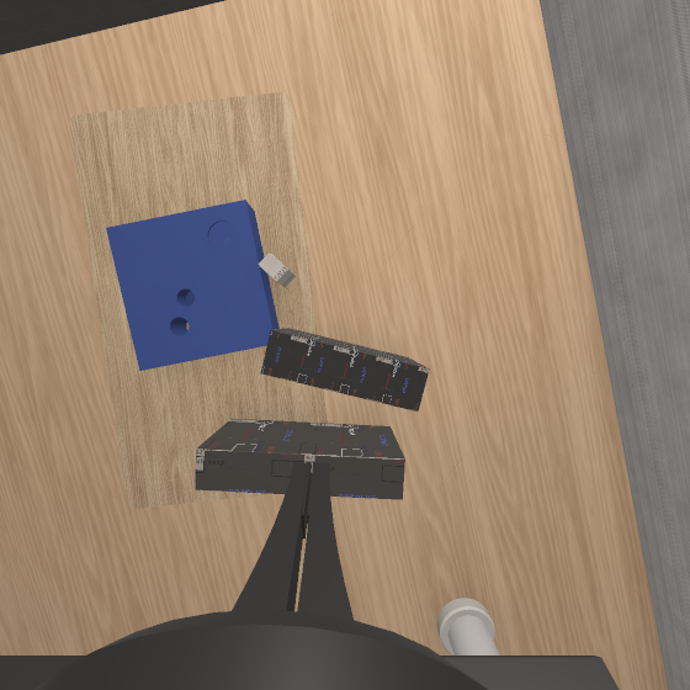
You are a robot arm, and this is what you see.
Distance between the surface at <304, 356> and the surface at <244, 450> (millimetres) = 138
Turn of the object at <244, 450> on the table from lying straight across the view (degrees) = 3
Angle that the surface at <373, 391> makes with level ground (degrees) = 0
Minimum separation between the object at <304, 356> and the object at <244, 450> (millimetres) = 60
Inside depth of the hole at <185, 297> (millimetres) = 29
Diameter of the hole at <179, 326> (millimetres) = 27
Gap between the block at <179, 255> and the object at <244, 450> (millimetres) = 104
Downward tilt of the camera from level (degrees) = 86
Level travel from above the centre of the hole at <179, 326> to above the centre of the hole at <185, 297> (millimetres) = 42
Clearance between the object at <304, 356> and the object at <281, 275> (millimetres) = 63
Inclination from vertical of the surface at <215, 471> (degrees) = 90
